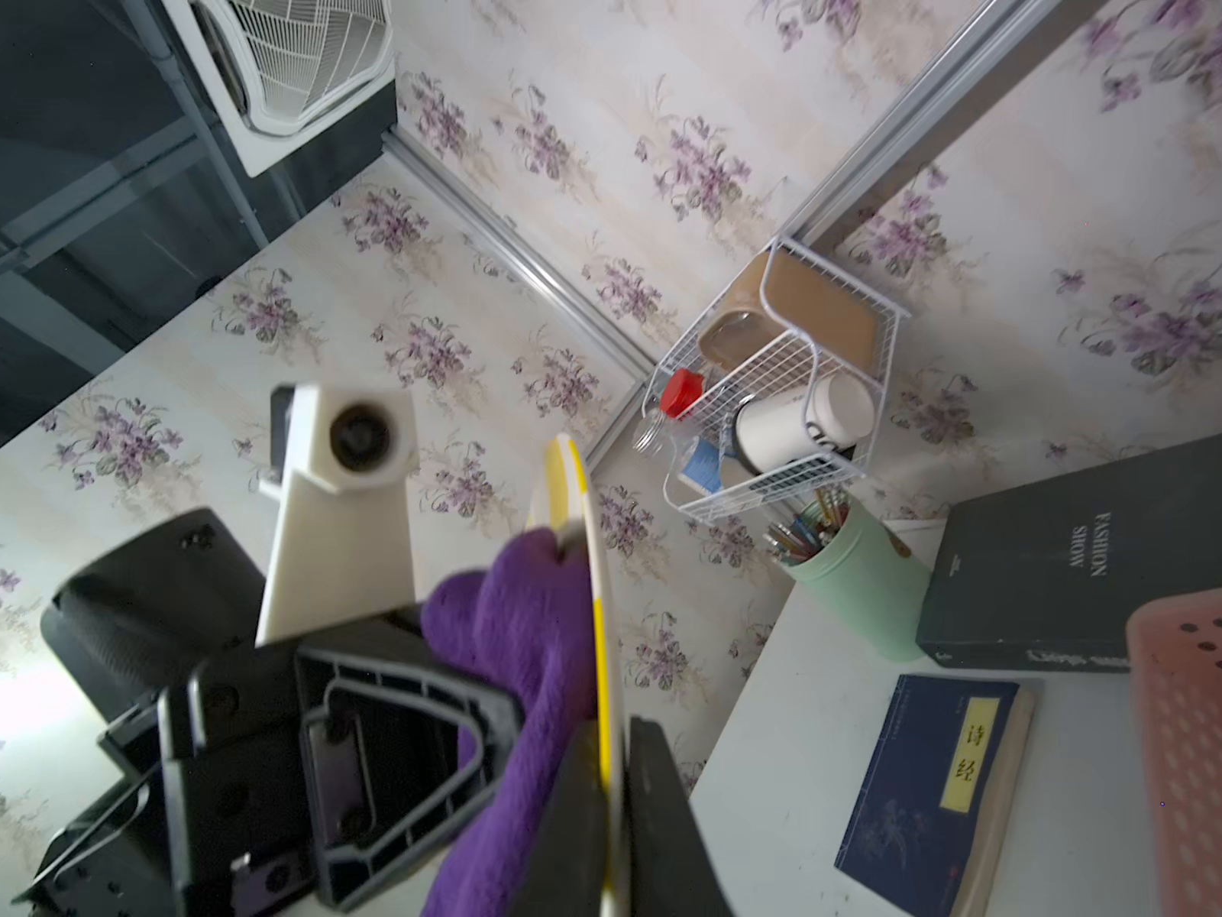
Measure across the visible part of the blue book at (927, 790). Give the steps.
Actual size ≈ 12.6 cm
Opposite edges: (866, 775), (1009, 810)
Apparent size = √((1009 - 866)² + (810 - 775)²) = 147 px
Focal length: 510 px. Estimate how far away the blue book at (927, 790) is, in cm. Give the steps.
Depth = focal length · actual size / apparent size = 510 · 12.6 / 147 = 43.7 cm
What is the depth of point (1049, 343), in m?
0.48
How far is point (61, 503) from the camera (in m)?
0.61
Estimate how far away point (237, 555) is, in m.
0.21
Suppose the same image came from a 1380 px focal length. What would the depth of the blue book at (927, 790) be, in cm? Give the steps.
Depth = focal length · actual size / apparent size = 1380 · 12.6 / 147 = 118.3 cm
